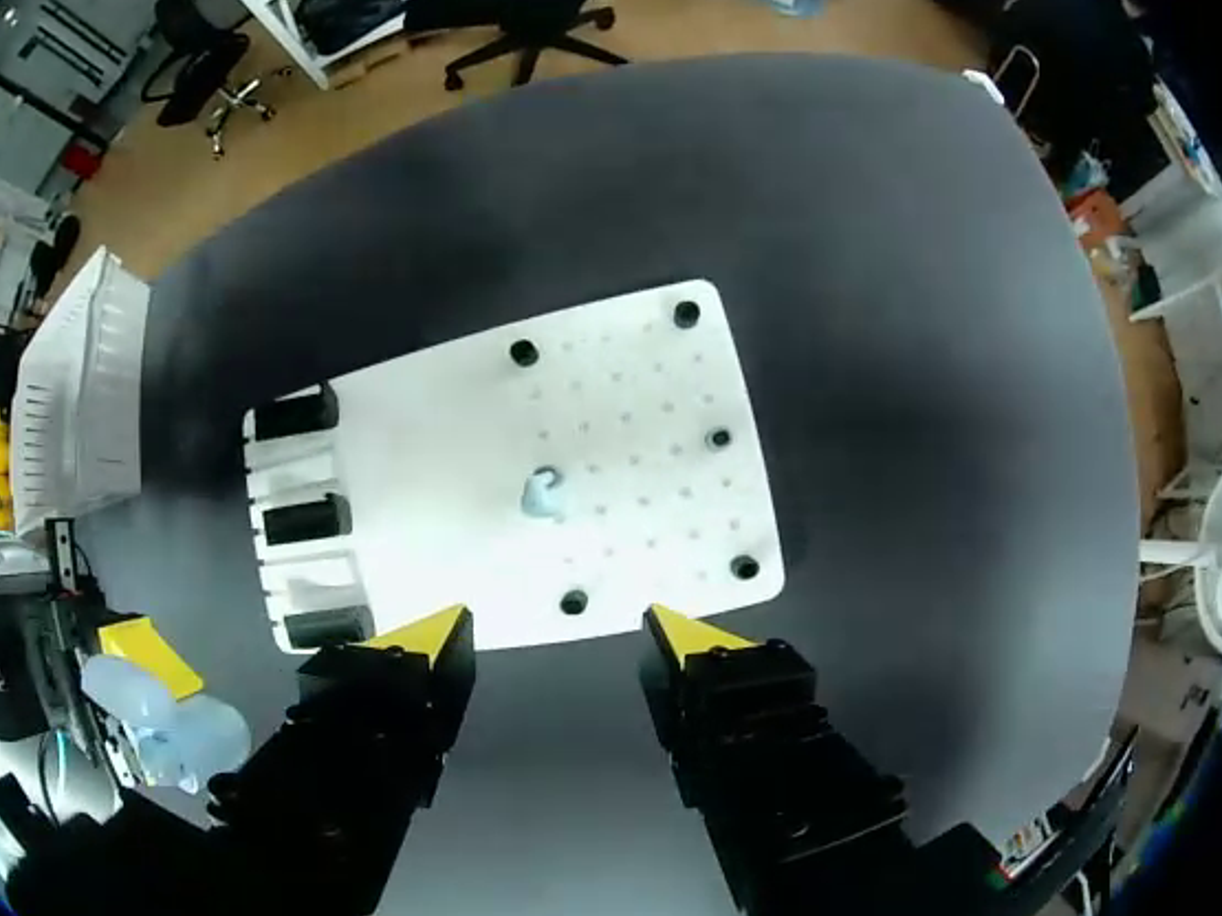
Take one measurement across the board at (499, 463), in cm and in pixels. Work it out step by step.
Physical size ≈ 16.0 cm
Edge pixels: (471, 335), (540, 644)
Apparent size = √((540 - 471)² + (644 - 335)²) = 317 px
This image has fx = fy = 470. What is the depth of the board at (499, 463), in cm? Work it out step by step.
Distance = focal length · physical size / apparent size = 470 · 16.0 / 317 = 23.7 cm
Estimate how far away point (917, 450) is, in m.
0.198
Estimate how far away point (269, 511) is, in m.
0.217
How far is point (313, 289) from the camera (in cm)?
26.3
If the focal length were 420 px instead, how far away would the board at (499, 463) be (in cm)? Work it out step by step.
Distance = focal length · physical size / apparent size = 420 · 16.0 / 317 = 21.2 cm
